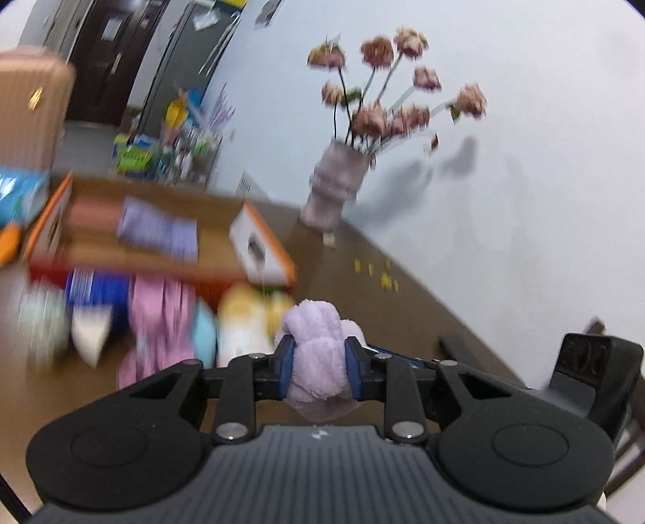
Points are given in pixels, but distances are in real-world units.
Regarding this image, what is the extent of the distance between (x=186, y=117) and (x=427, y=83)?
2.402 metres

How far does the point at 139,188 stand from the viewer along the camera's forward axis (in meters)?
0.415

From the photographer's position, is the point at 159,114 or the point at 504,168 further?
the point at 159,114

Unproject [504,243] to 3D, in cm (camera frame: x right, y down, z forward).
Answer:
(44.8, -6.3, 64.0)

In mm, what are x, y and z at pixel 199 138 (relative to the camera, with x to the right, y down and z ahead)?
(-829, -891, 1788)

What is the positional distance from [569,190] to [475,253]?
30.2 cm

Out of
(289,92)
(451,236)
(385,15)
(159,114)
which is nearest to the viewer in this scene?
(451,236)

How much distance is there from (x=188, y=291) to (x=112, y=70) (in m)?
4.829

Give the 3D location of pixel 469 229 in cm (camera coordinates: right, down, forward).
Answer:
(38.5, -10.2, 71.2)

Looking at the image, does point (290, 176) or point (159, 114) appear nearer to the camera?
point (290, 176)

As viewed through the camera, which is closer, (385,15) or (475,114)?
(475,114)

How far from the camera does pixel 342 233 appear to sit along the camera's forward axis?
867 mm

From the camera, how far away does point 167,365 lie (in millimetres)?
209

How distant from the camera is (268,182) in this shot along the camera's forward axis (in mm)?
1463

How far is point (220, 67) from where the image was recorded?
2.293 metres

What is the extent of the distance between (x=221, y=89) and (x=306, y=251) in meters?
2.273

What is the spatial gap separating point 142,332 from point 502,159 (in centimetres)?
81.5

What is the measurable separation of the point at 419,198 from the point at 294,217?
363 mm

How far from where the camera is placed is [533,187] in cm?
57.6

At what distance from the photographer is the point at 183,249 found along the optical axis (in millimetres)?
427

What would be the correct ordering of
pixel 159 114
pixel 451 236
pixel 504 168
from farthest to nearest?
1. pixel 159 114
2. pixel 451 236
3. pixel 504 168

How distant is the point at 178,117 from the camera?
2.197m

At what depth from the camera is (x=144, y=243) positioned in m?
0.380
